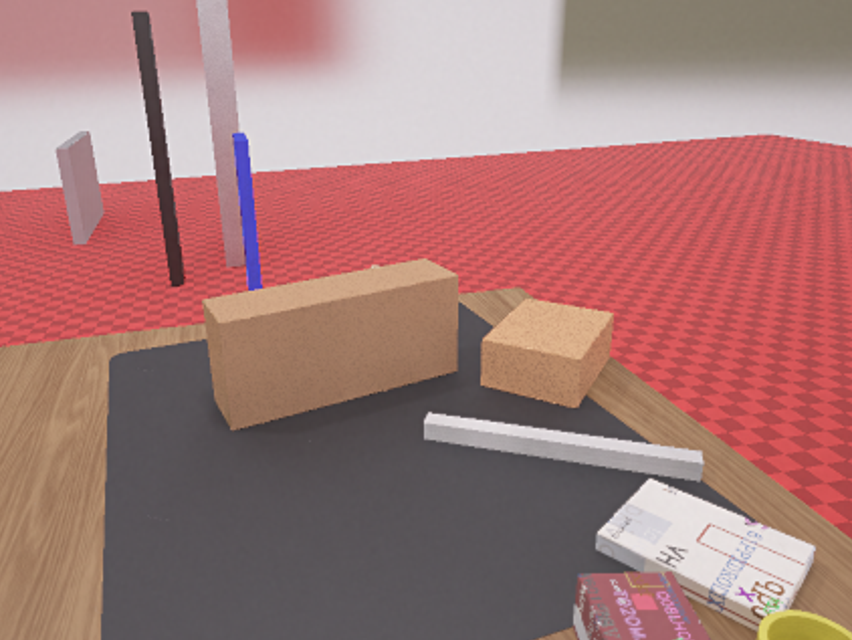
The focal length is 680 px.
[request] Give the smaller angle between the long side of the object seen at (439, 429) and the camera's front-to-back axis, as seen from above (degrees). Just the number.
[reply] 76
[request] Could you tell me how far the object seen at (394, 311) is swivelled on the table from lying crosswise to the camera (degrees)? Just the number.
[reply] 30
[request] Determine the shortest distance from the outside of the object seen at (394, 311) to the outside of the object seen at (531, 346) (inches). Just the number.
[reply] 1
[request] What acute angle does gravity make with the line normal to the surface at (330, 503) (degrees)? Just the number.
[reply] 0
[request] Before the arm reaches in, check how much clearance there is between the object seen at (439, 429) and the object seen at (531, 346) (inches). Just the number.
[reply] 2
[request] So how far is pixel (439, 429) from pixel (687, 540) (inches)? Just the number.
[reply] 6
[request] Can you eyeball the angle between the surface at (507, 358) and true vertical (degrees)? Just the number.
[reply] 0
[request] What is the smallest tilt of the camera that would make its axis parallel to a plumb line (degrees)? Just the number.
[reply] 67
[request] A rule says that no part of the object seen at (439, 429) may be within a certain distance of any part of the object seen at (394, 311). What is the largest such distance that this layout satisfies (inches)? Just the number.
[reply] 2
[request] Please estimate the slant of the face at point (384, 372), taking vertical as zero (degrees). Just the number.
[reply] 0
